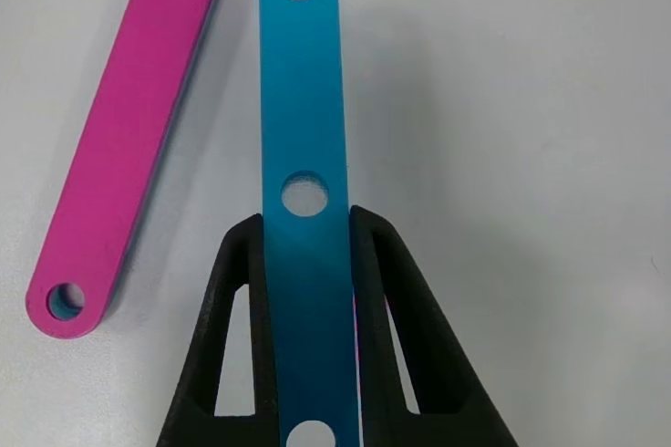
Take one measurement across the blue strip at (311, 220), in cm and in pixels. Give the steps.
Physical span ≈ 1.8 cm
Opposite edges: (265, 222), (348, 219)
Apparent span = sqrt((348 - 265)^2 + (222 - 219)^2) = 83 px
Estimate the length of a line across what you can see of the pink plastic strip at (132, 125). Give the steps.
Physical span ≈ 2.0 cm
Opposite edges: (90, 110), (164, 136)
Apparent span = sqrt((164 - 90)^2 + (136 - 110)^2) = 78 px
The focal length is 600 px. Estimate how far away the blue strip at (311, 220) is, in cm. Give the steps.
Depth = focal length * physical span / apparent span = 600 * 1.8 / 83 = 13.0 cm
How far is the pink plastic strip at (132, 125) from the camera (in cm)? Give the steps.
Depth = focal length * physical span / apparent span = 600 * 2.0 / 78 = 15.4 cm
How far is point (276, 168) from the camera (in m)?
0.131
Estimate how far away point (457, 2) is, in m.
0.171
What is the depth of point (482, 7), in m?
0.171
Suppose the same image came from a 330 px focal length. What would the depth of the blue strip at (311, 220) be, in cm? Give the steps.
Depth = focal length * physical span / apparent span = 330 * 1.8 / 83 = 7.2 cm
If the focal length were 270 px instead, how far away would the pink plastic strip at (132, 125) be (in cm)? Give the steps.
Depth = focal length * physical span / apparent span = 270 * 2.0 / 78 = 6.9 cm
